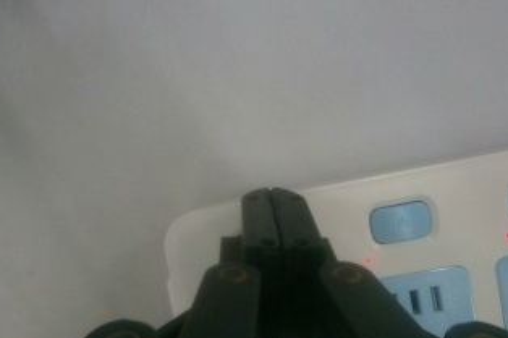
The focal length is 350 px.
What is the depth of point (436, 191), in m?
0.10
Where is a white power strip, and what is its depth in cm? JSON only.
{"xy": [478, 235], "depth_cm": 10.5}
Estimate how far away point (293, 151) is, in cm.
13.6
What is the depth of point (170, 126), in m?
0.14
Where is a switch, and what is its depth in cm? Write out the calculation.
Position in the image: (400, 222)
Edge pixels: (370, 228), (431, 217)
Size in the image = √((431 - 370)² + (228 - 217)²) = 62 px
True size ≈ 1.8 cm
Depth = focal length × true size / size in the image = 350 × 1.8 / 62 = 10.2 cm
